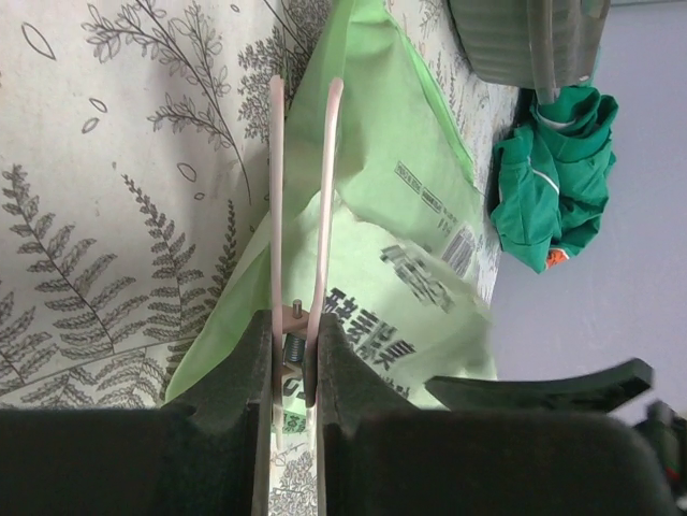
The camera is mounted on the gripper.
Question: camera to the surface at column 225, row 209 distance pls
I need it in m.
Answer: 0.154 m

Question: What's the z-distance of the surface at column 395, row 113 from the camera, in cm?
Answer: 17.4 cm

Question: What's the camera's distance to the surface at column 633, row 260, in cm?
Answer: 72.1 cm

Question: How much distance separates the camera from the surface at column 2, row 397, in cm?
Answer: 9.8 cm

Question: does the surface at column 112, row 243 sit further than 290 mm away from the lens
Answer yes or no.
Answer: no

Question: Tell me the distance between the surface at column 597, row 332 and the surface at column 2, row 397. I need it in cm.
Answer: 78.9 cm

